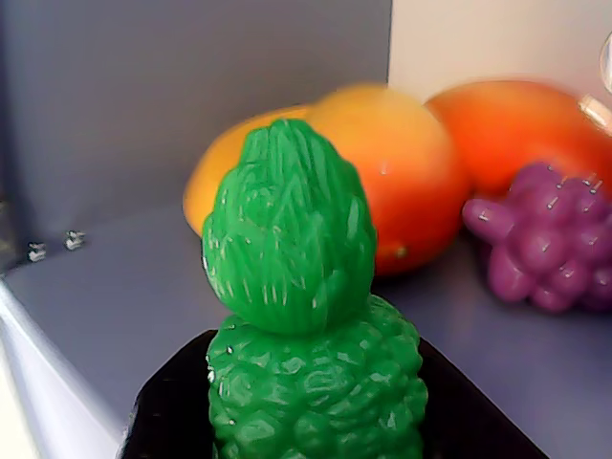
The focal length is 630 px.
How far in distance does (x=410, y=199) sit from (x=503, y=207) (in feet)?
0.11

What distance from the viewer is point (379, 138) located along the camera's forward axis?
0.665ft

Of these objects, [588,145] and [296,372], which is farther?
[588,145]

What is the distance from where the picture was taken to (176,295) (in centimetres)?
21.4

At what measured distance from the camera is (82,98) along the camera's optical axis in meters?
0.23

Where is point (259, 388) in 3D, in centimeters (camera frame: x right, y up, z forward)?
(-1.0, -2.3, 8.9)

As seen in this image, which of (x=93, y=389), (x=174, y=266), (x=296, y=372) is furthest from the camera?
(x=174, y=266)

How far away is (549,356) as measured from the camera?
0.19 m

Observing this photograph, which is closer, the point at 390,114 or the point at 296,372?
the point at 296,372

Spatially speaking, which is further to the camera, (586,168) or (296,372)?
(586,168)

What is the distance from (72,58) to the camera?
22.3 centimetres

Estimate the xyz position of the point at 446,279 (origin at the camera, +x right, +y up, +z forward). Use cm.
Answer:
(4.4, -2.0, 23.2)

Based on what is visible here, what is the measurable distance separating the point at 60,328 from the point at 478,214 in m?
0.14

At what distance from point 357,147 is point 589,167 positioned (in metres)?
0.09

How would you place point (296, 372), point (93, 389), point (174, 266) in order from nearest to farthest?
point (296, 372)
point (93, 389)
point (174, 266)

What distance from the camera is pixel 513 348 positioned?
0.19m

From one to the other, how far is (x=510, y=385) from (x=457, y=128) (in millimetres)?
114

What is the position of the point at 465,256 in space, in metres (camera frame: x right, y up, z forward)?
(0.054, -0.012, 0.248)

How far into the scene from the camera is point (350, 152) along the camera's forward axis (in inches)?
7.76

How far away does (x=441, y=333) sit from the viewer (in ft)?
0.66

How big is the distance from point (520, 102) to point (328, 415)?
19.2 cm

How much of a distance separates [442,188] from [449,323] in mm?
45

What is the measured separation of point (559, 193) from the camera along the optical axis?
19.3cm
